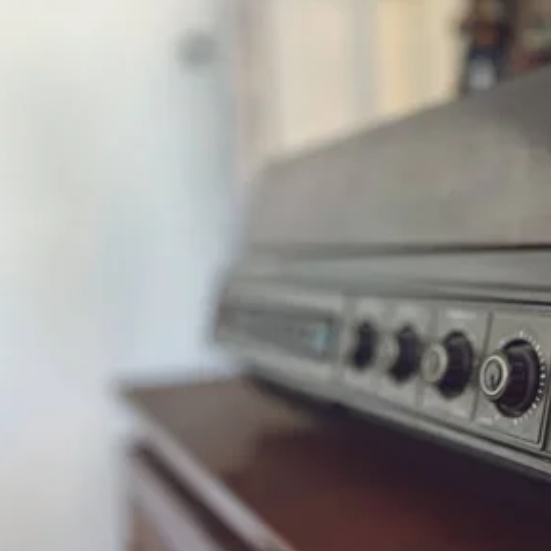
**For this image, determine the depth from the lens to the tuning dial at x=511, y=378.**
77.8 centimetres, roughly.

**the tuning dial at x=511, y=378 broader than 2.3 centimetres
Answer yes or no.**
Yes

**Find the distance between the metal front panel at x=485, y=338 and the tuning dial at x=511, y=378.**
roughly 4.1 centimetres

